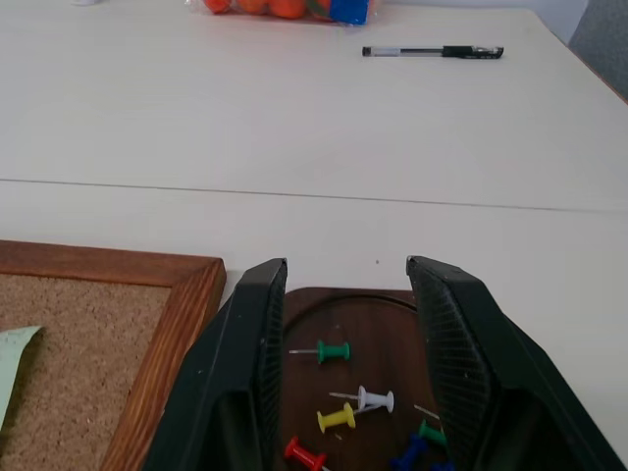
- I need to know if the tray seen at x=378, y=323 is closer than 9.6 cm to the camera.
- no
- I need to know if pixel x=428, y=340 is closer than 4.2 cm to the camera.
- no
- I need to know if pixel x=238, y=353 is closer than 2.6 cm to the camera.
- no
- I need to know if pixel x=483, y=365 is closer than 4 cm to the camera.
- no
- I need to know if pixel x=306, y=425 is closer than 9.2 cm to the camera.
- no
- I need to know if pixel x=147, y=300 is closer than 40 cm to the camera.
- yes
